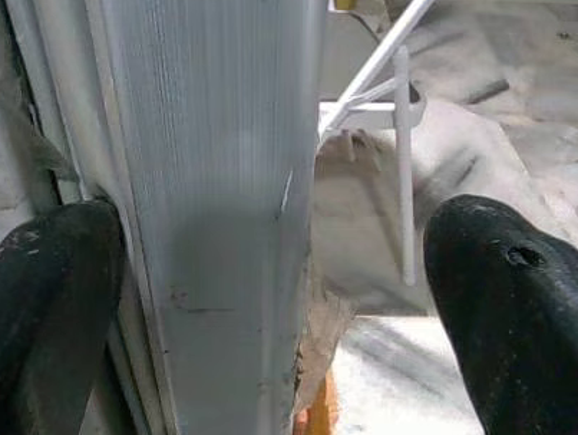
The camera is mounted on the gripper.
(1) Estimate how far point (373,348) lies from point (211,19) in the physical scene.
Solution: 97.7cm.
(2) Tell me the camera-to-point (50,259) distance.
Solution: 7.3cm.
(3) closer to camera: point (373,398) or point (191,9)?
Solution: Point (191,9).
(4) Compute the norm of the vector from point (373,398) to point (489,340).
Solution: 93.0cm.
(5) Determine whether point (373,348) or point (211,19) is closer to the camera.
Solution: Point (211,19).
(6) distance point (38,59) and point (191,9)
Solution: 2.8cm.
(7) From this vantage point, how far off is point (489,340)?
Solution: 8.5cm.
